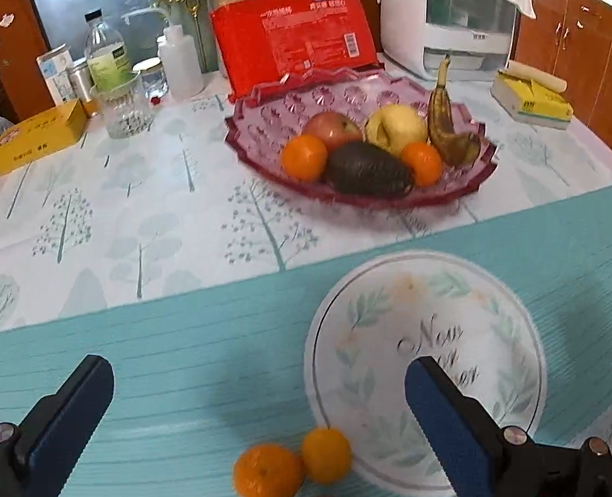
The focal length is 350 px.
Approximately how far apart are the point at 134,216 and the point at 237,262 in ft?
0.46

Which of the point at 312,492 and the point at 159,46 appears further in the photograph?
the point at 159,46

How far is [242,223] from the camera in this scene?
0.33m

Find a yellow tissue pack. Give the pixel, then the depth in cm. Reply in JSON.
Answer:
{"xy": [533, 100], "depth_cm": 45.6}

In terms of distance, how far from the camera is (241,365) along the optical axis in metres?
0.24

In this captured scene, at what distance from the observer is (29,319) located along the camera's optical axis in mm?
255

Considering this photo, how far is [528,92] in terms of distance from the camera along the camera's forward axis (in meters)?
0.46

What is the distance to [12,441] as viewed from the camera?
4.9 cm

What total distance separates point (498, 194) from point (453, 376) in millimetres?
236

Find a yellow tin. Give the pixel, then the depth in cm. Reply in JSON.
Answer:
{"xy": [39, 143], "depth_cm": 43.5}

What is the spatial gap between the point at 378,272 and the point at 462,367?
10.8cm

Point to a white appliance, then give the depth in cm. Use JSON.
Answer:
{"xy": [445, 12], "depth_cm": 46.5}

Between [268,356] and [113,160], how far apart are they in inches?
14.11

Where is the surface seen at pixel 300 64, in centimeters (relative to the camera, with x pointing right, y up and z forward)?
(-0.1, 28.5, 49.2)

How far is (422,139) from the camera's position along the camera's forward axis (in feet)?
1.10

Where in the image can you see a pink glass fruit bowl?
[258,114]

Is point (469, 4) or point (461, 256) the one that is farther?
point (469, 4)

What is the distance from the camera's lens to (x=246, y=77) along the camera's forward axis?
467 mm

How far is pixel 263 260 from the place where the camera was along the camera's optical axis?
305 mm

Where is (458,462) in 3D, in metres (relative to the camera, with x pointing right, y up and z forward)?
(0.042, -0.054, 0.072)

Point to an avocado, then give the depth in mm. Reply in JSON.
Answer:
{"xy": [368, 171], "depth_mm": 302}

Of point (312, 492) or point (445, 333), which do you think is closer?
point (312, 492)

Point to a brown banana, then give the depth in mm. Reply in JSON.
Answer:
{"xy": [445, 114], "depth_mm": 340}
